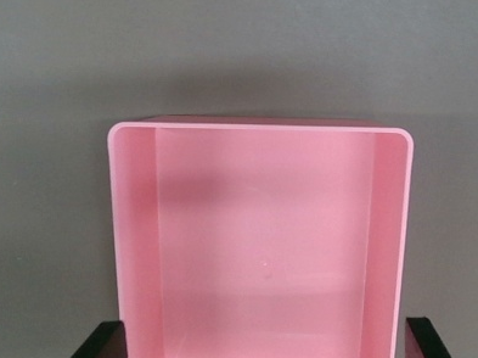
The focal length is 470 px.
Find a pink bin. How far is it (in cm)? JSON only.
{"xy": [260, 227], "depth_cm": 49.0}
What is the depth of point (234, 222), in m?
0.489
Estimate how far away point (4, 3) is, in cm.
43.4
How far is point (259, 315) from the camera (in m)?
0.514
